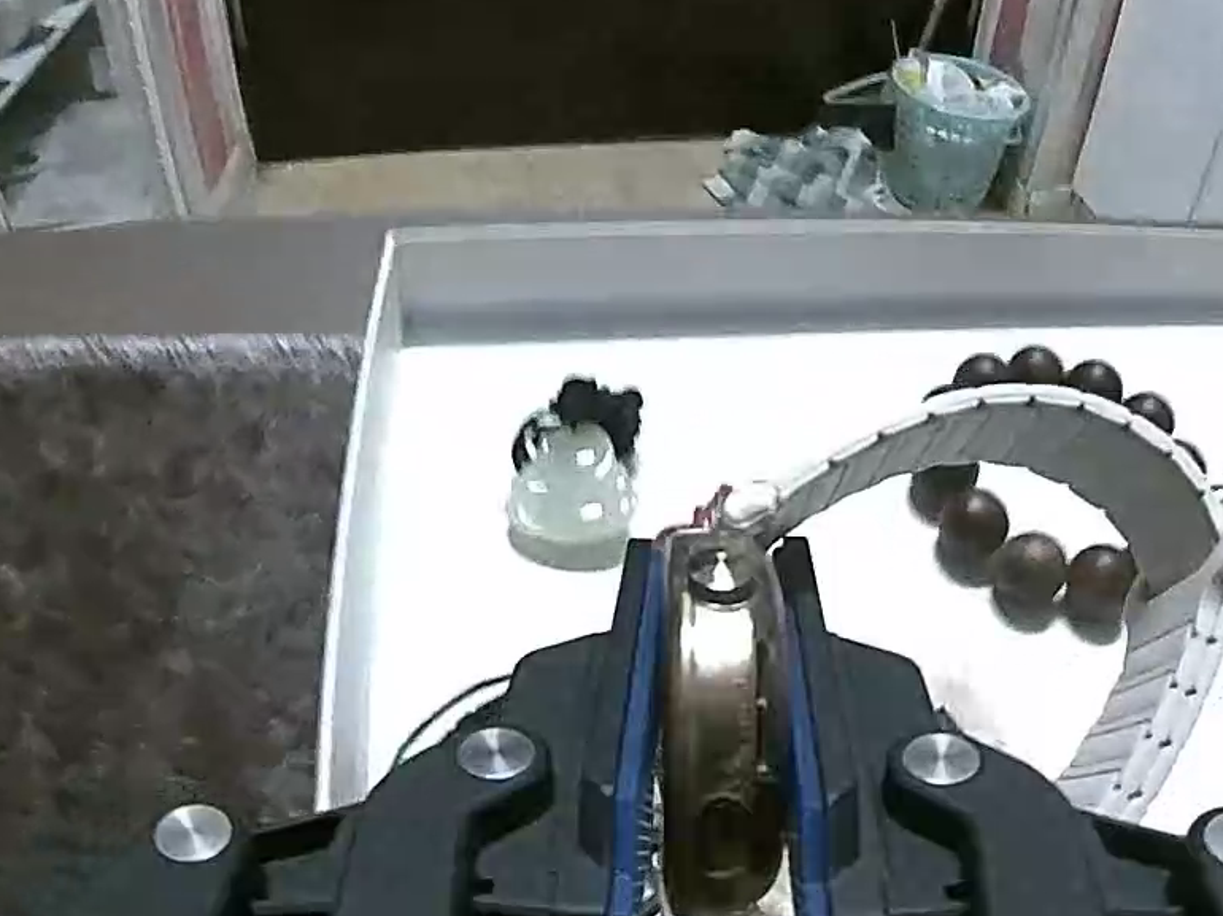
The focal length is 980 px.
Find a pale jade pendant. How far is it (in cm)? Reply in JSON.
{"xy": [570, 502], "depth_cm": 24.1}
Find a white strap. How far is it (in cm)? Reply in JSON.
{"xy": [1047, 438], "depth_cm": 12.5}
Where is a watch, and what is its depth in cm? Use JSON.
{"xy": [717, 748], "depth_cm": 9.1}
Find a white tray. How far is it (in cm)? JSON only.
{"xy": [809, 311], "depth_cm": 31.5}
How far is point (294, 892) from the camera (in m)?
0.064
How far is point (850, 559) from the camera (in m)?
0.249
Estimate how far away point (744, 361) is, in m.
0.302
